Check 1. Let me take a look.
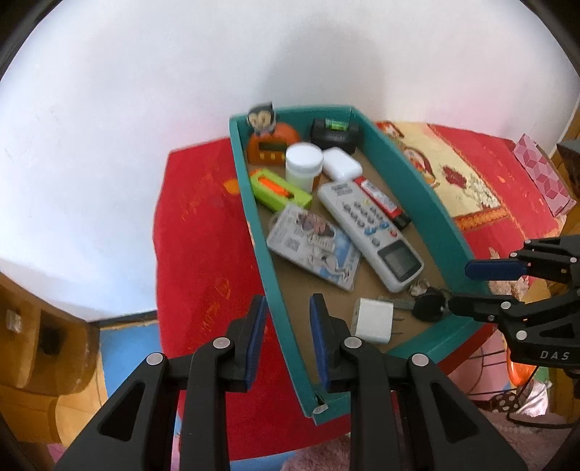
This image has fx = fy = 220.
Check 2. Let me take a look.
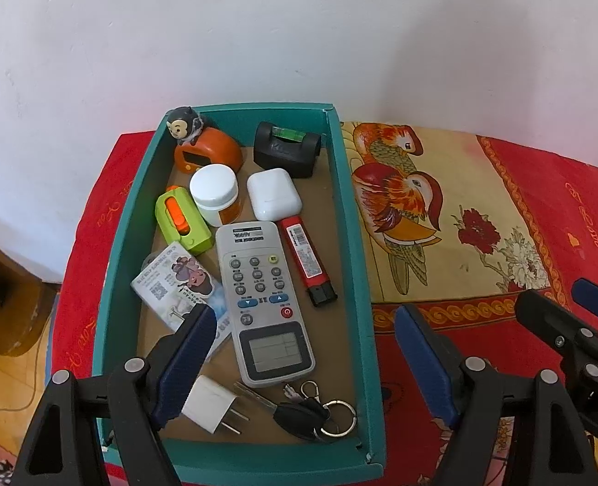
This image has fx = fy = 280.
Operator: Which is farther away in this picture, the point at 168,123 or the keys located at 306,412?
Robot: point at 168,123
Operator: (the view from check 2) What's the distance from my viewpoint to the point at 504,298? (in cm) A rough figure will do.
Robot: 23
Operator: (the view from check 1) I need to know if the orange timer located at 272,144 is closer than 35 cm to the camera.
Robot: Yes
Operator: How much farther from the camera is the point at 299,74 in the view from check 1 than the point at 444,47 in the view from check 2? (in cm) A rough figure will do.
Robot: 4
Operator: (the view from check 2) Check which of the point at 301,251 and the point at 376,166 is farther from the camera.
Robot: point at 376,166
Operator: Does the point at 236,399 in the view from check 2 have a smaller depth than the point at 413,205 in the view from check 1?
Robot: Yes
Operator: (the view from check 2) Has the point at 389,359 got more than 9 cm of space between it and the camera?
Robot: Yes
